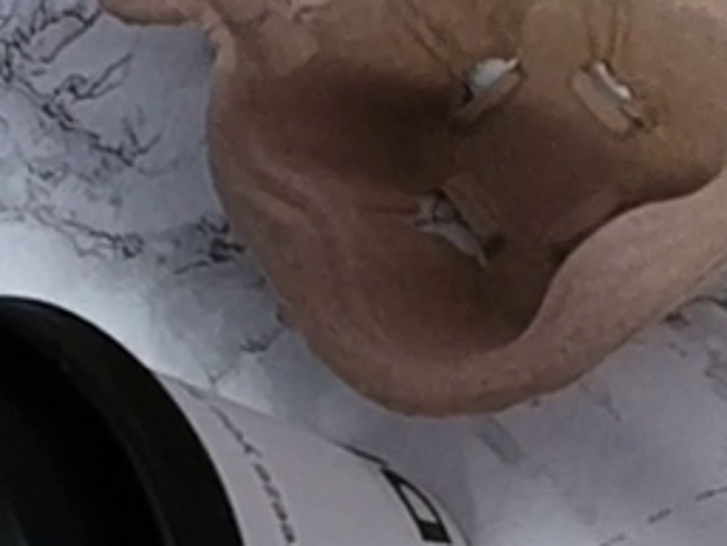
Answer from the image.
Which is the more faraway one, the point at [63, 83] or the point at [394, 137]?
The point at [63, 83] is farther.
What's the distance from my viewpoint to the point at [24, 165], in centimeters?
It's about 28.7 cm away.
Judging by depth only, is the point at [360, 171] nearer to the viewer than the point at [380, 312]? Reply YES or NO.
NO
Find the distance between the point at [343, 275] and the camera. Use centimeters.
Close to 17.8 cm.
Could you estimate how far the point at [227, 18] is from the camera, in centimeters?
Estimated at 20.7 cm.
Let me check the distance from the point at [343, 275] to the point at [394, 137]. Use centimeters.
Somewhere around 5.3 cm.
